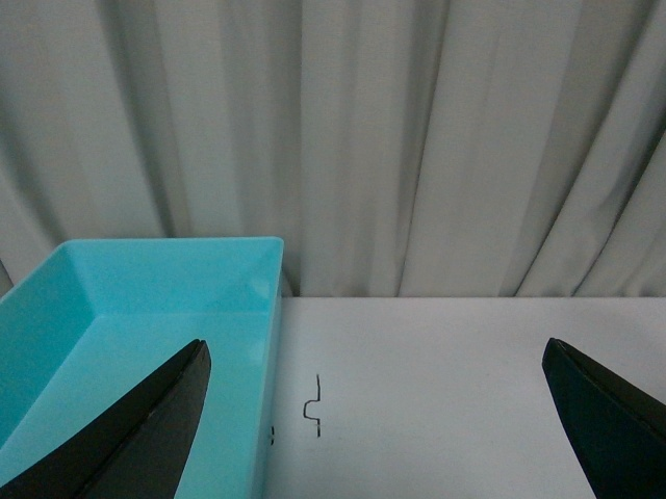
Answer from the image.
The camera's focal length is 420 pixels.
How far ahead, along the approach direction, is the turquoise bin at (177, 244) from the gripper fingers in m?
approx. 0.319 m

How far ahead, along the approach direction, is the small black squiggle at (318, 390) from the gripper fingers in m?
approx. 0.211 m

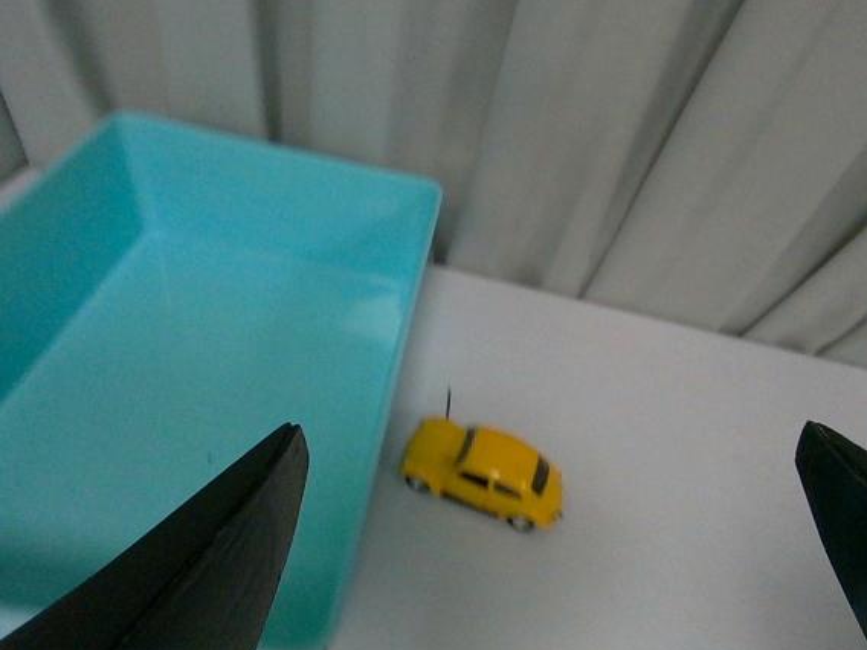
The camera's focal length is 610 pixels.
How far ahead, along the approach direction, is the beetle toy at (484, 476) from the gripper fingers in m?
approx. 0.186 m

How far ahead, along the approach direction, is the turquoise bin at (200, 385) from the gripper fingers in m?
approx. 0.242 m

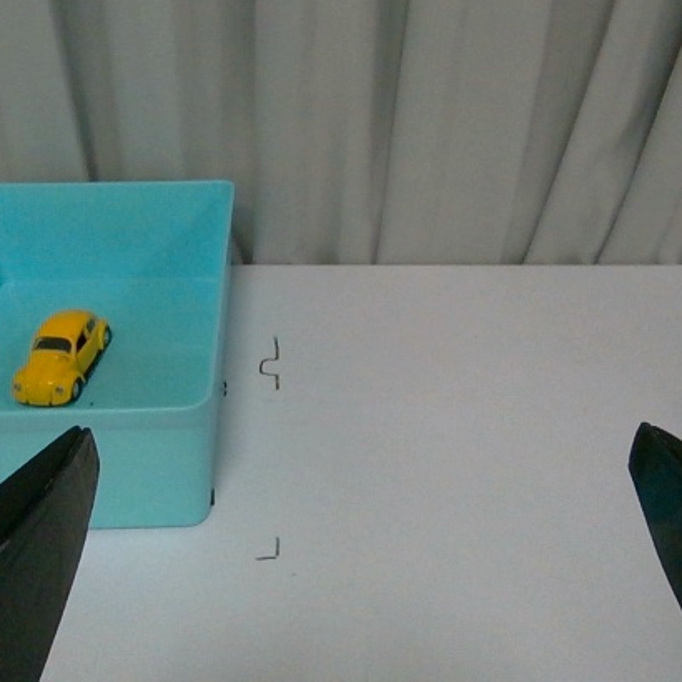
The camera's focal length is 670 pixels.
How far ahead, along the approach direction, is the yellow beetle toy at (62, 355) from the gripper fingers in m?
approx. 0.310 m

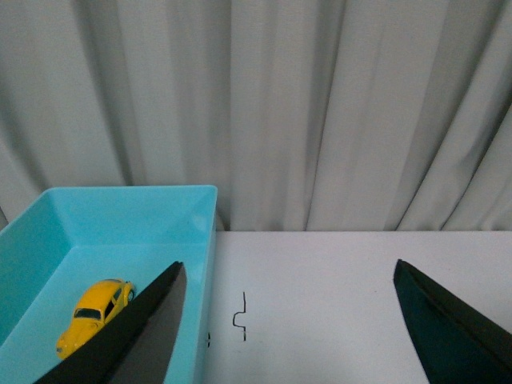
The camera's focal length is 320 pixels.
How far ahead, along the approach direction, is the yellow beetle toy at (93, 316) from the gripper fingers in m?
approx. 0.151 m

